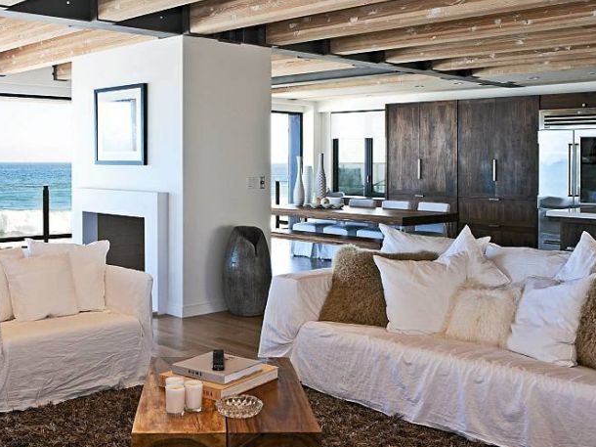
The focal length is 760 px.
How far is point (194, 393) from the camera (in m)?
2.82
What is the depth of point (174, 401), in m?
2.77
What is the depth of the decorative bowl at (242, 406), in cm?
281.8
